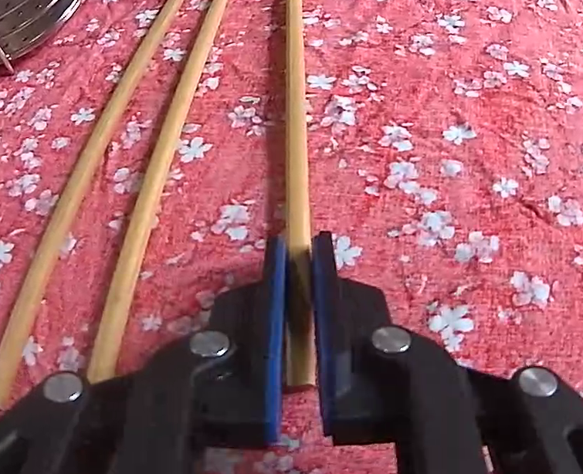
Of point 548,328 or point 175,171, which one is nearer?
point 548,328

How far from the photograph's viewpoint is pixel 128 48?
191mm

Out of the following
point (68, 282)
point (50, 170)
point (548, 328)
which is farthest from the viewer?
point (50, 170)

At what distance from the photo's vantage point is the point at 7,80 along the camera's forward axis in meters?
0.192

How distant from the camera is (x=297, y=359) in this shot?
120 mm

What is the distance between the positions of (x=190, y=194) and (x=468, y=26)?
135 millimetres

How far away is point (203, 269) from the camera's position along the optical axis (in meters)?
0.137

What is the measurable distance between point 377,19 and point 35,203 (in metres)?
0.157

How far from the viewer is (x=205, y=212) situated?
0.480ft

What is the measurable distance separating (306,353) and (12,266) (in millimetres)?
102

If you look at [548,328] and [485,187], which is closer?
[548,328]

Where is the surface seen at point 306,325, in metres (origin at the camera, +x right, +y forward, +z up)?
(0.004, 0.124, -0.023)

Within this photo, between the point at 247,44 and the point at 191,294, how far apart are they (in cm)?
10.9

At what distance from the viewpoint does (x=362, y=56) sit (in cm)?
17.5

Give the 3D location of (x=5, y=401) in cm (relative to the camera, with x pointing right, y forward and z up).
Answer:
(-8.4, 11.9, -5.4)

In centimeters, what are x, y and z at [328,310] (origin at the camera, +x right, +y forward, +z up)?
(0.7, 9.2, -1.5)

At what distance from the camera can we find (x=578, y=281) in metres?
0.122

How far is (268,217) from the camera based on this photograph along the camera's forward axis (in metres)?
0.144

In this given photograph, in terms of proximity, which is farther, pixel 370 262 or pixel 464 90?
pixel 464 90

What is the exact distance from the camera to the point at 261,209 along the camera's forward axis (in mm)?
145

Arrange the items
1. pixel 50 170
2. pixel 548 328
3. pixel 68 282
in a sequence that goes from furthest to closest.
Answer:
pixel 50 170 → pixel 68 282 → pixel 548 328

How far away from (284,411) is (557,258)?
3.47 inches

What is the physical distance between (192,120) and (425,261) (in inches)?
3.75
